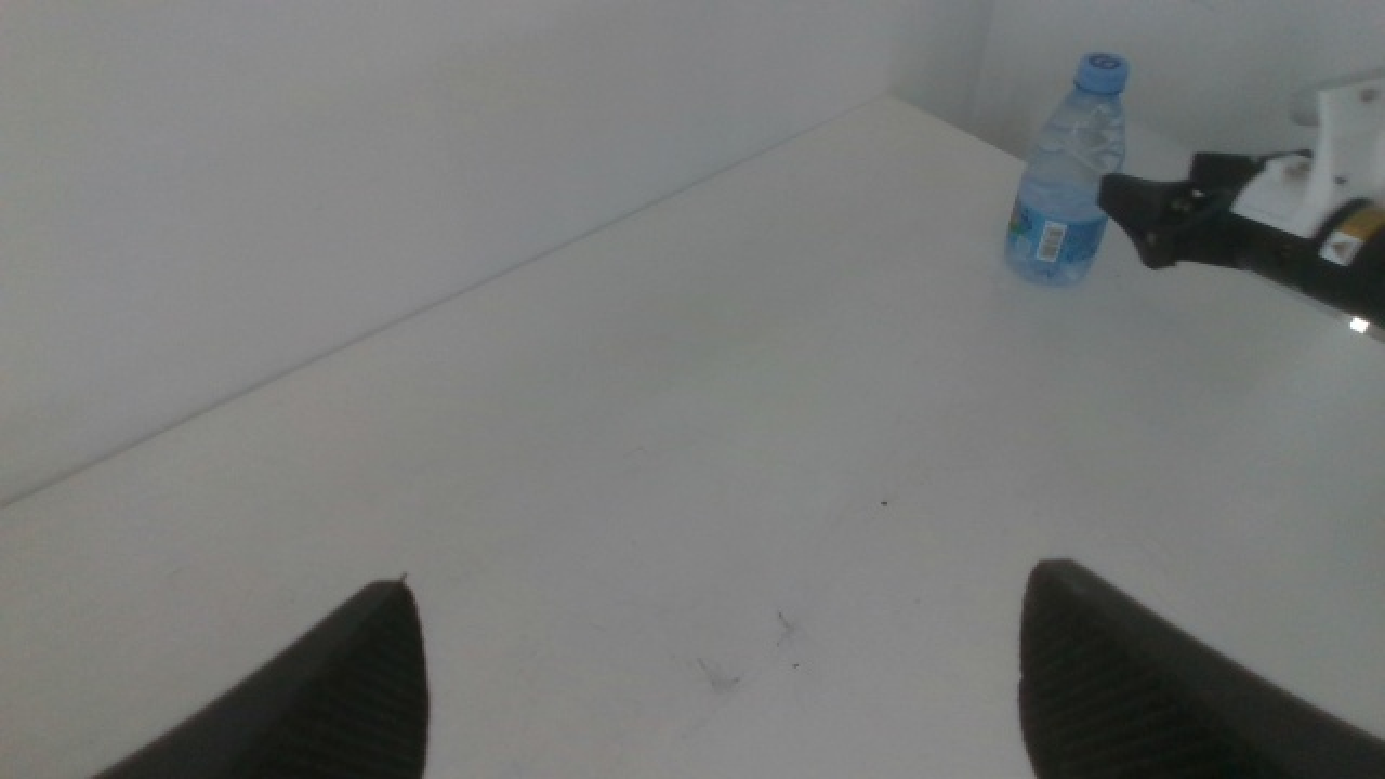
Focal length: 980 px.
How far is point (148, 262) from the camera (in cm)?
56.4
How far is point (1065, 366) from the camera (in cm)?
62.9
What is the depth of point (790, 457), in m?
0.591
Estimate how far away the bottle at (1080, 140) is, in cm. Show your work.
True size ≈ 15.2 cm
Endpoints: (1040, 281), (1106, 55)
Size in the image = √((1106 - 1040)² + (281 - 55)²) = 235 px
Distance = focal length · true size / size in the image = 980 · 15.2 / 235 = 63.4 cm
